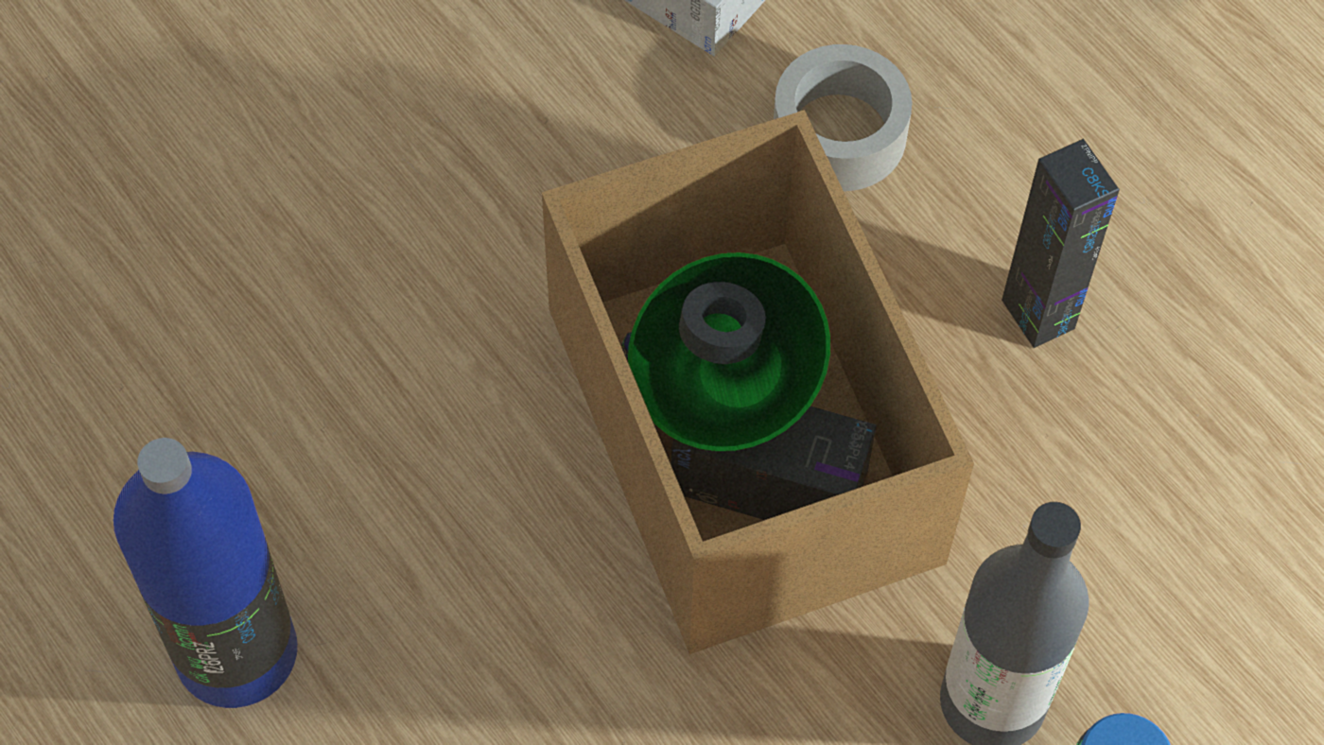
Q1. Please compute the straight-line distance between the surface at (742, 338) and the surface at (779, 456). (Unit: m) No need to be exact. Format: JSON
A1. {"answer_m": 0.1}

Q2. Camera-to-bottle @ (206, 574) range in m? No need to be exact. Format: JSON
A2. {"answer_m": 1.6}

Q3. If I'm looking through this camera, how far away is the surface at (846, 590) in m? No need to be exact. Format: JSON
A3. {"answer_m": 1.8}

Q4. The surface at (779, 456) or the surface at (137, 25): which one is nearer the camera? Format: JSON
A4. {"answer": "surface at (779, 456)"}

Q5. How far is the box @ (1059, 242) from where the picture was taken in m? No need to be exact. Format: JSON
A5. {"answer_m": 1.8}

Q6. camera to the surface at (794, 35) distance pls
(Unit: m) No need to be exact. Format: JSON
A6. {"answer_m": 2.0}

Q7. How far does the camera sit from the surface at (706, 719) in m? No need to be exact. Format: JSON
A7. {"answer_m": 1.8}

